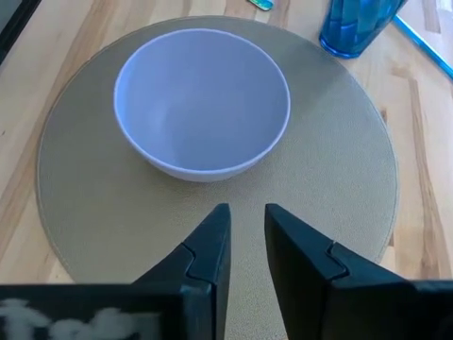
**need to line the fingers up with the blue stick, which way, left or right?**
right

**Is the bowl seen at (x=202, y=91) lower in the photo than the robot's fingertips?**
no

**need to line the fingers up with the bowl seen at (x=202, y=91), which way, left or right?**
left

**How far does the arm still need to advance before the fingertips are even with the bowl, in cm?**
approximately 23.5 centimetres

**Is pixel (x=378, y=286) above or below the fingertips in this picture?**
below

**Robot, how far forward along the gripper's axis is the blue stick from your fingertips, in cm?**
approximately 36.5 centimetres

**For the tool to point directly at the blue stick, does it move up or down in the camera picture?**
up

